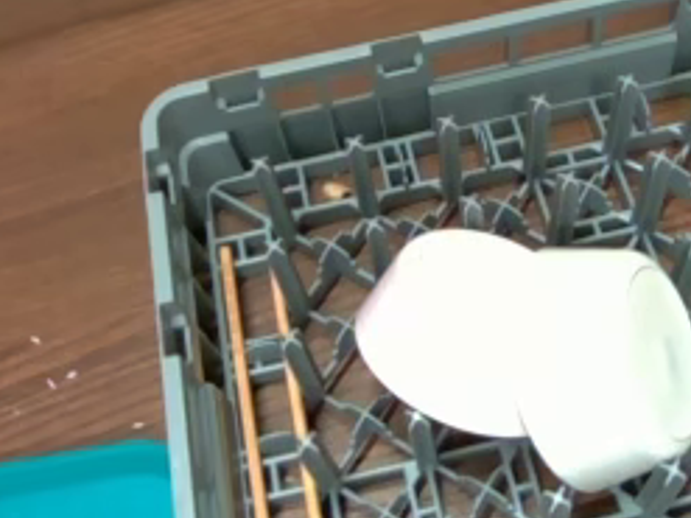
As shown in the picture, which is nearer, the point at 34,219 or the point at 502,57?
the point at 502,57

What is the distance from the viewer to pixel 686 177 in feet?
1.755

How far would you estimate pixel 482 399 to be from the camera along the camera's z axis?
0.412 m

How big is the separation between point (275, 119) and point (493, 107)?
136 mm

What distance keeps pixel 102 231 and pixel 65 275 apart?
0.121 ft

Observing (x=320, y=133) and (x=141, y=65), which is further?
(x=141, y=65)

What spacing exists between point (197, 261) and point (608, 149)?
0.258 m

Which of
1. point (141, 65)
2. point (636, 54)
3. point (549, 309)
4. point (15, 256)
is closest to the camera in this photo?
point (549, 309)

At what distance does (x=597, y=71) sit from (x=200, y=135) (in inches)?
9.68

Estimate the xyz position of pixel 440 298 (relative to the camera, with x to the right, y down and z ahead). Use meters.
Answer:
(0.046, 0.018, 0.429)

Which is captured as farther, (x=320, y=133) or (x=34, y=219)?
(x=34, y=219)

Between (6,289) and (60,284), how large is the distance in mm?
35

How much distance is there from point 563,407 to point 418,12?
1.185 ft

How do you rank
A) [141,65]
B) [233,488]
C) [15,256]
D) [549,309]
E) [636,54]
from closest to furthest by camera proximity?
1. [549,309]
2. [233,488]
3. [636,54]
4. [15,256]
5. [141,65]

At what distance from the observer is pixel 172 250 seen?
0.478 metres

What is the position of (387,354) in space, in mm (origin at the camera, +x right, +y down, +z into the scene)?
(20, 44, 430)

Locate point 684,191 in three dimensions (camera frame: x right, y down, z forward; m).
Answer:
(0.208, -0.041, 0.541)

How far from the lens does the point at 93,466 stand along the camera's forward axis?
20.60 inches

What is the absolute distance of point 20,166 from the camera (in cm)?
64.3

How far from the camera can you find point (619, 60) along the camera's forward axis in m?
0.545

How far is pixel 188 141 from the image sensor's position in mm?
539

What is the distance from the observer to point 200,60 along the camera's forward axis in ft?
2.177

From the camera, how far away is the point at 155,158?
50.1cm
